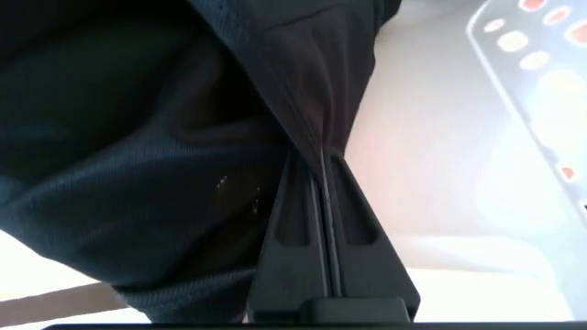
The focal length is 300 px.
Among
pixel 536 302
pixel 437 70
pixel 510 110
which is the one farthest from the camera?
pixel 437 70

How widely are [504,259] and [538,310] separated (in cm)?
2.5

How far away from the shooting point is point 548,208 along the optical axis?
16.3 centimetres

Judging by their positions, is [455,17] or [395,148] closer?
[395,148]

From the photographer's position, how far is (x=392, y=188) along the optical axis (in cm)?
19.1

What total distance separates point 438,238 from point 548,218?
58 mm

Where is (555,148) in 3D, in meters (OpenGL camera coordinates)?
(0.162, 0.010, -0.181)

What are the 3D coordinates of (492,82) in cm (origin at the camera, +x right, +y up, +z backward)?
(15.9, 6.5, -23.4)

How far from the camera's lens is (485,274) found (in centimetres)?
15.5

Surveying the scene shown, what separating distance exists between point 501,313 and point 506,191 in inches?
2.78

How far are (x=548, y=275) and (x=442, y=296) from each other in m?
0.05

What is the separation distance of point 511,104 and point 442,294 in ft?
0.50

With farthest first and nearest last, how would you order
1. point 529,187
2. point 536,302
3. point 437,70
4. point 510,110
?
point 437,70, point 510,110, point 529,187, point 536,302

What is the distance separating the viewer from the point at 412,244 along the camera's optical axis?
171 mm

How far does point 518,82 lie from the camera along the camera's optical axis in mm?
223

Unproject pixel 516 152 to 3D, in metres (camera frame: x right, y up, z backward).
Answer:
(0.145, 0.008, -0.190)

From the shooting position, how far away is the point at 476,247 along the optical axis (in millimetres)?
164

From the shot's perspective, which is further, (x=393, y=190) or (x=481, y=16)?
(x=481, y=16)

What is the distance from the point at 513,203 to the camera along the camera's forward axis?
171 millimetres

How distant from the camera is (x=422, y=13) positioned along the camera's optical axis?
31.0 centimetres

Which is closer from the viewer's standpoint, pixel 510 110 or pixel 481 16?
pixel 510 110

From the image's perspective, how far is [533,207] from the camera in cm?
16.6
